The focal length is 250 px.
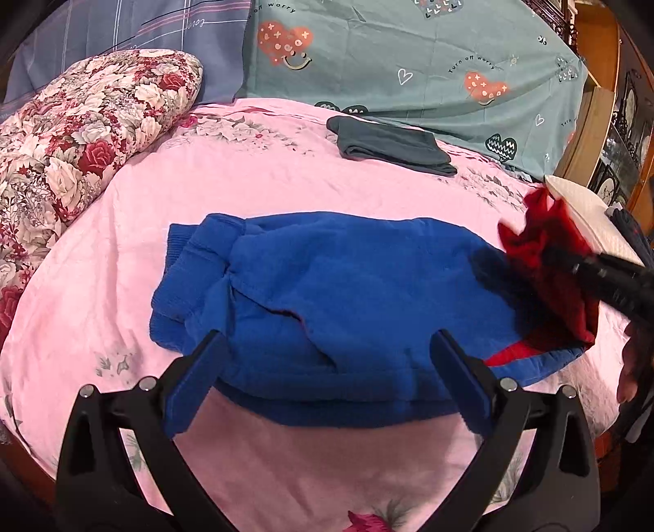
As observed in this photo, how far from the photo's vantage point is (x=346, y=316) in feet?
0.534

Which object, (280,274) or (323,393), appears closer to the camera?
(323,393)

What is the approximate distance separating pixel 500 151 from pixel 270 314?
0.910 m

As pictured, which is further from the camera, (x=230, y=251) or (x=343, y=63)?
(x=343, y=63)

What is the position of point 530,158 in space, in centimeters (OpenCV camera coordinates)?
(76.8, -38.3, 65.7)

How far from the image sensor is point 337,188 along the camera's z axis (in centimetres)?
33.8

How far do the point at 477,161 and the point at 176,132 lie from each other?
0.795 m

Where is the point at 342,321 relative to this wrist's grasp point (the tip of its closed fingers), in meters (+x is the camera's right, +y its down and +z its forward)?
(0.010, 0.005, 0.029)

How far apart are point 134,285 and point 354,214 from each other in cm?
25.0

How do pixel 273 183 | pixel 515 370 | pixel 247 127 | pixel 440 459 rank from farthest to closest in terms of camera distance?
pixel 247 127
pixel 273 183
pixel 515 370
pixel 440 459

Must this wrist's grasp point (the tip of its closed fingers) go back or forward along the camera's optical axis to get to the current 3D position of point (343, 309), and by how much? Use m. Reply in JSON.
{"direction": "forward", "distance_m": 0.037}

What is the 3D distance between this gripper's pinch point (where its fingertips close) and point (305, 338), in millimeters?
24

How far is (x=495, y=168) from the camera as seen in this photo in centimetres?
62.6

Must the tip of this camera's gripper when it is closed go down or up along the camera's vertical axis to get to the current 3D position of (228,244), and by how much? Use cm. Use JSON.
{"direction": "up", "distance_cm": 4.6}

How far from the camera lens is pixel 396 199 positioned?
13.68 inches

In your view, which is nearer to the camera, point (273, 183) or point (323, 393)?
point (323, 393)

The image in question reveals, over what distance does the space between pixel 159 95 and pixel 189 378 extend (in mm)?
537

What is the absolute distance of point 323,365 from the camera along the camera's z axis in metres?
0.136

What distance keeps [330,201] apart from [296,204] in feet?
0.149

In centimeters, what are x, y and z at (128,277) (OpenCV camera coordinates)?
(-17.5, 1.5, 17.1)

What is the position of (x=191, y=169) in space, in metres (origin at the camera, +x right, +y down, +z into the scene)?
(-0.202, -0.136, 0.321)

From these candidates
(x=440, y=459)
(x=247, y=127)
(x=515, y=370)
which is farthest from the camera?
(x=247, y=127)

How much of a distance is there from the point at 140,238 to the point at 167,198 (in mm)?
78

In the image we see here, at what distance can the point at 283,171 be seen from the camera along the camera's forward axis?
0.349m

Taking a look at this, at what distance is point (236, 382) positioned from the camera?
117 mm

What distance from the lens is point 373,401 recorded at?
127 mm

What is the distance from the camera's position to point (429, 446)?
0.113 m
